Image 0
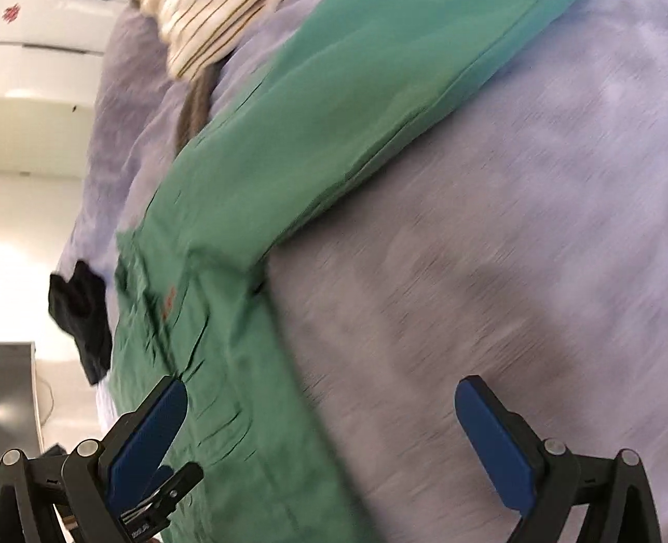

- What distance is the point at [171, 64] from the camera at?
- about 34.2 cm
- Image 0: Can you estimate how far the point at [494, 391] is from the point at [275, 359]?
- about 12.6 cm
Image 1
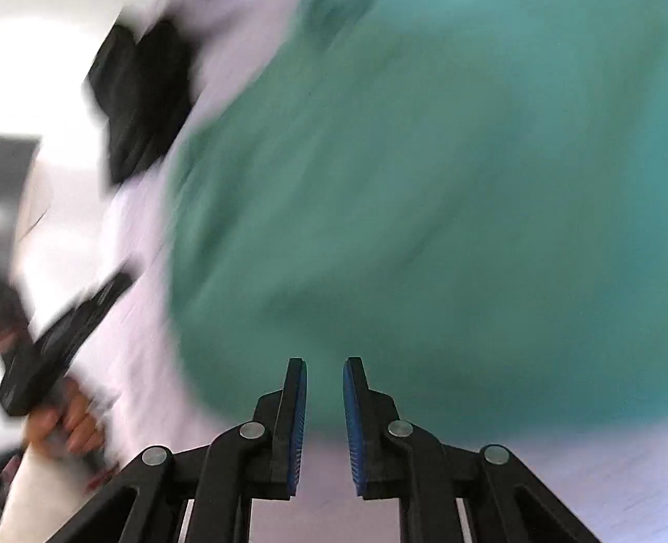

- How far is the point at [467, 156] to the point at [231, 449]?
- about 16.0 cm
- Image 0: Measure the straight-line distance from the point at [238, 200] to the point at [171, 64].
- about 31.3 cm
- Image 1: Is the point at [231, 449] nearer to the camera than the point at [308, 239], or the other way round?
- the point at [231, 449]
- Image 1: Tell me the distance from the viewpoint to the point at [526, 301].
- about 13.1 cm
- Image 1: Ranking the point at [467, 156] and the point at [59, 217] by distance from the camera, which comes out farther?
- the point at [59, 217]
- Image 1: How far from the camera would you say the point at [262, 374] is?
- about 23.2 cm
